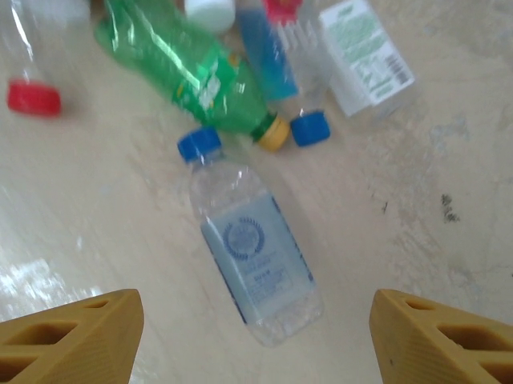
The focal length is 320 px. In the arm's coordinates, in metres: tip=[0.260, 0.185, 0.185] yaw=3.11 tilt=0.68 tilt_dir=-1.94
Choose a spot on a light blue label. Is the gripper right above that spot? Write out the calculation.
Light blue label: at (266, 274)
Where the gripper would land: (203, 265)
Error right in the image ~ 0.037 m
Error up in the image ~ -0.002 m
Image right, in the arm's axes = (cos(yaw), sin(yaw)) = (cos(3.11), sin(3.11)) = (-1.000, 0.032)
Image up, in the arm's axes = (-sin(yaw), cos(yaw)) = (-0.032, -1.000)
Move = error right * image right + error up * image up = 0.037 * (-1.000, 0.032) + (-0.002) * (-0.032, -1.000) = (-0.037, 0.003) m
Goal = tip + move = (0.260, 0.185) + (-0.037, 0.003) = (0.223, 0.188) m
Distance to move = sqrt((-0.037)**2 + 0.003**2) = 0.037 m
Lined up (within 0.02 m)? 0.037 >= 0.02, so no
